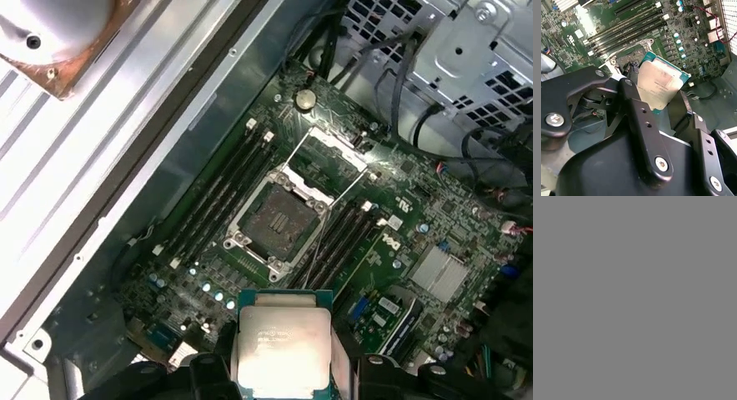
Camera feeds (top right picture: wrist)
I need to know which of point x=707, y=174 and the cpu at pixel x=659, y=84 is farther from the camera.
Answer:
It would be the cpu at pixel x=659, y=84.
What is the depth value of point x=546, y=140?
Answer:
I'd estimate 6.1 centimetres.
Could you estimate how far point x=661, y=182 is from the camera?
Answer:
6.0 centimetres.
